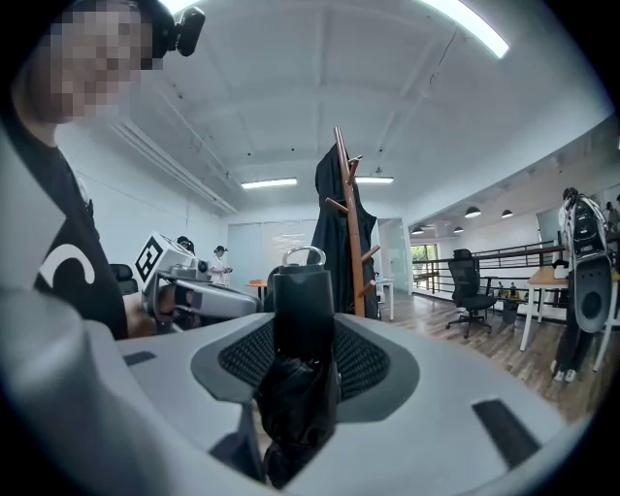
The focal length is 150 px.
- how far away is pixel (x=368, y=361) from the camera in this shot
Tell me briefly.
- Pixel (x=368, y=361) has a depth from the camera of 0.2 ft.
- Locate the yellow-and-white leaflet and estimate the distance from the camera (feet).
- I can't find the yellow-and-white leaflet in this picture.
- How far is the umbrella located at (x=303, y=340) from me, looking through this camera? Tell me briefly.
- Along the camera's viewing axis, the umbrella located at (x=303, y=340) is 0.3 ft out.
